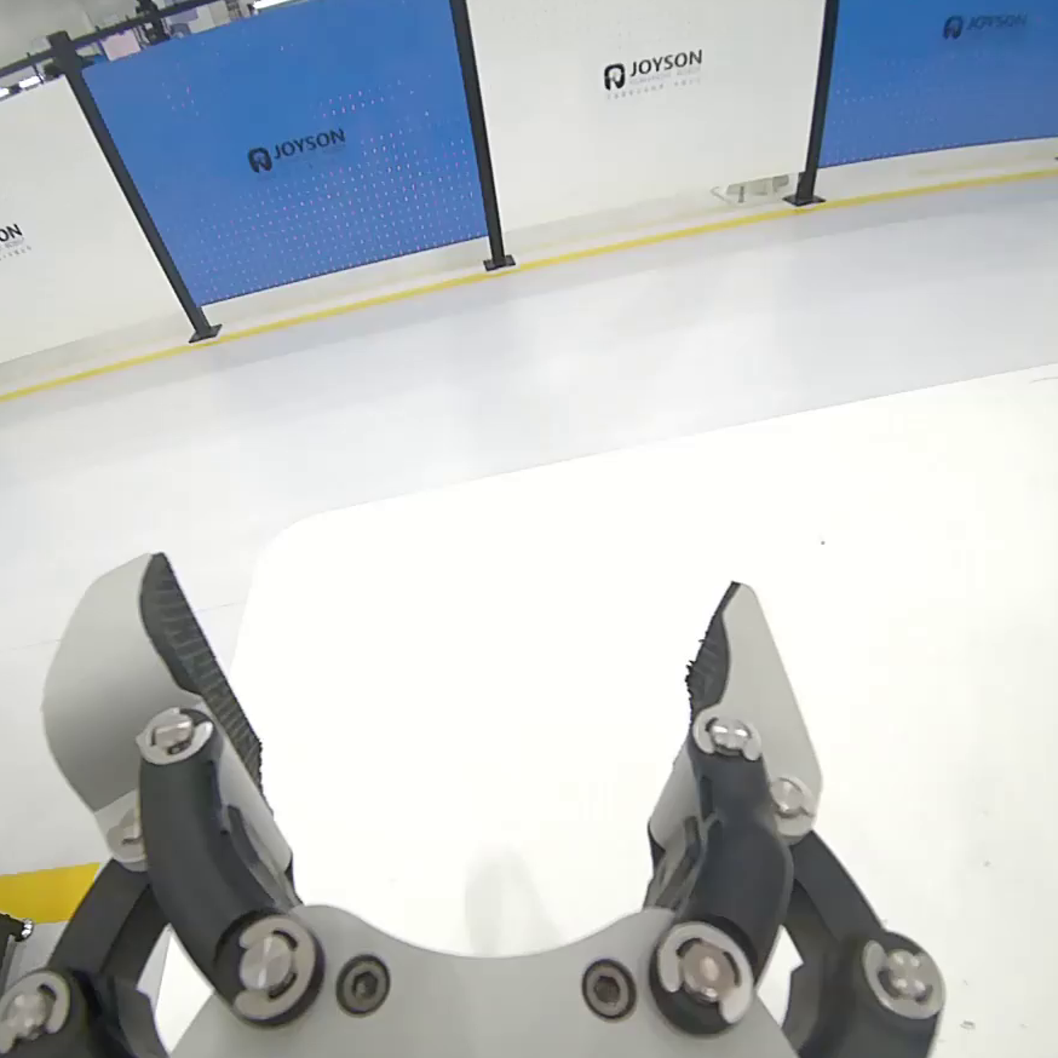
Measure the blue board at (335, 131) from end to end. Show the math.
Actual size ≈ 137.1 cm
Edge pixels: (136, 181), (464, 99)
Size in pixels = √((464 - 136)² + (181 - 99)²) = 338 px
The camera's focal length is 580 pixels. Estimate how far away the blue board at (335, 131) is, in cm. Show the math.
Distance = focal length × actual size / size in pixels = 580 × 137.1 / 338 = 235.3 cm
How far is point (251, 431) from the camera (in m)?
1.993
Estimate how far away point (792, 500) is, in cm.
38.4
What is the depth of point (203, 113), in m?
2.140
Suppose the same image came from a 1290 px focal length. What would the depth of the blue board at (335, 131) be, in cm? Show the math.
Distance = focal length × actual size / size in pixels = 1290 × 137.1 / 338 = 523.3 cm
